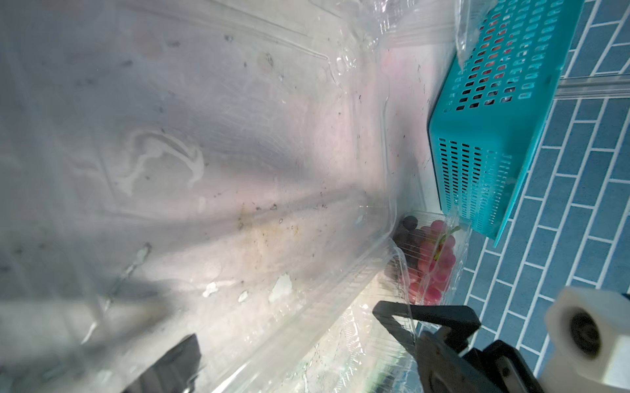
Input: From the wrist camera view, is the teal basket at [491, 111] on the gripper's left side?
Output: no
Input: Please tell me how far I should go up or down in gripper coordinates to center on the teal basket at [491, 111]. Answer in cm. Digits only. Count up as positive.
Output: 7.1
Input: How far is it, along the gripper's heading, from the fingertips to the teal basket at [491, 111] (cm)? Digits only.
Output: 18.6
